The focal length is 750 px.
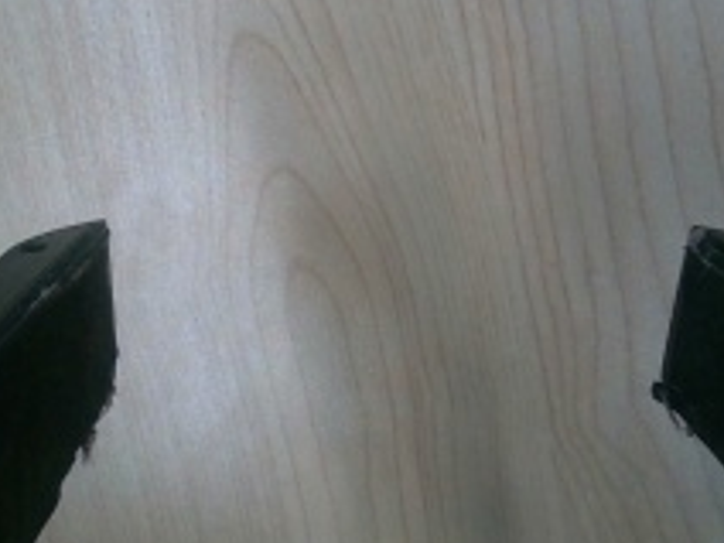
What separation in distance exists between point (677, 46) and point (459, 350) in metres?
0.078

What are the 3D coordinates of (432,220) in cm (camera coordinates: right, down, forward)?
(1.5, -1.1, 15.9)

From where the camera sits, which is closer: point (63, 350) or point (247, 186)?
point (63, 350)

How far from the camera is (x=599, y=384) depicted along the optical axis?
16.2 cm

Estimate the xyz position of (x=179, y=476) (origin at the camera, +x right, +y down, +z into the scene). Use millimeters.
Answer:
(-41, 46, 166)

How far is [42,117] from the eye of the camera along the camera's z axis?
0.158 metres

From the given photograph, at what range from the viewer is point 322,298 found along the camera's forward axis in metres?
0.161

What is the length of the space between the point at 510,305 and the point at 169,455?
82 millimetres

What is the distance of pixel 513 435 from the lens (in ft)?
0.536

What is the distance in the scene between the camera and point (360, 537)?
0.166 m

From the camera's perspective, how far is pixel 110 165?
159 millimetres

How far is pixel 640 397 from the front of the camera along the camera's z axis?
6.38 inches

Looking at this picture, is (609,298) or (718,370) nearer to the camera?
(718,370)

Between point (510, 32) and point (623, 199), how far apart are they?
42 millimetres

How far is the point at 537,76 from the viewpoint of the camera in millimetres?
156

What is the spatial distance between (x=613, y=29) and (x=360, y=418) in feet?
0.321

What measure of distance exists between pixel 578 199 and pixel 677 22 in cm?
4.1

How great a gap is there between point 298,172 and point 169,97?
0.107ft

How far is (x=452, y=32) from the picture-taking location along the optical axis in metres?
0.155

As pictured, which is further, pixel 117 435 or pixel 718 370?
pixel 117 435

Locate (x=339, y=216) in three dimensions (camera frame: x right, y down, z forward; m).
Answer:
(-0.005, -0.012, 0.160)
